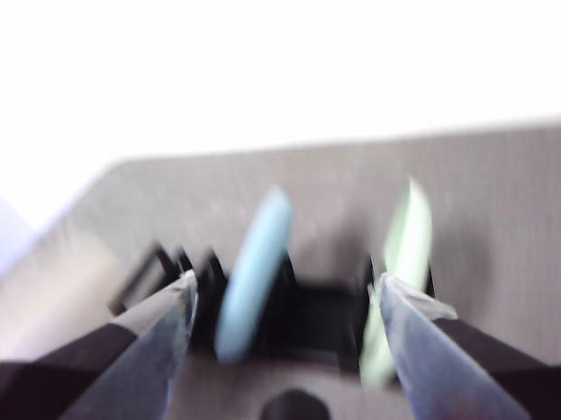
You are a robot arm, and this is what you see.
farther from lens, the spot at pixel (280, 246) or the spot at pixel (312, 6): spot at pixel (312, 6)
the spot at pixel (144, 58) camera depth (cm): 86
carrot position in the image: Can't see any carrot
